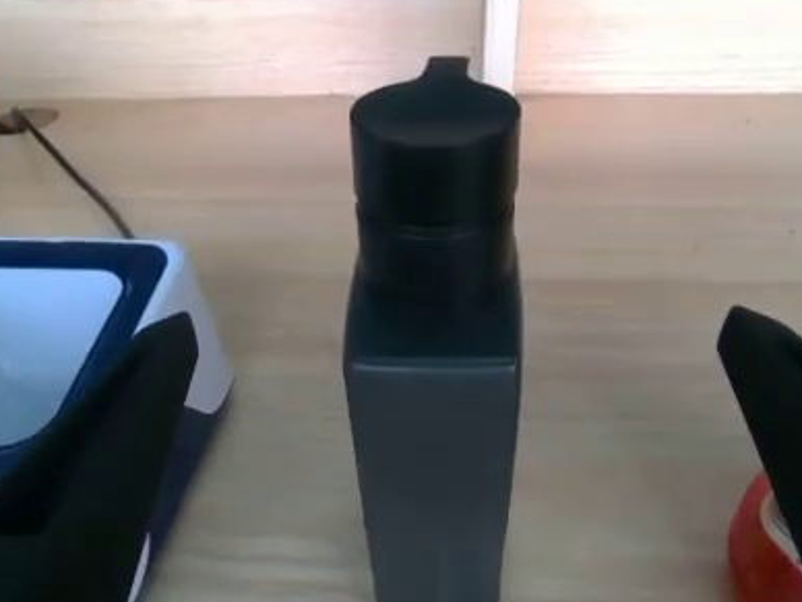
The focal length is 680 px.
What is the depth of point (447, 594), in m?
0.17
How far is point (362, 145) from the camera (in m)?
0.11
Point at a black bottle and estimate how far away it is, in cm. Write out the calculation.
Pixel: (430, 356)
Opposite edges: (346, 339), (520, 344)
Span in pixels = sqrt((520 - 346)^2 + (344 - 339)^2) = 174 px
Actual span: about 3.1 cm
Depth = focal length * actual span / span in pixels = 680 * 3.1 / 174 = 12.1 cm
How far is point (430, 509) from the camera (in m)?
0.14
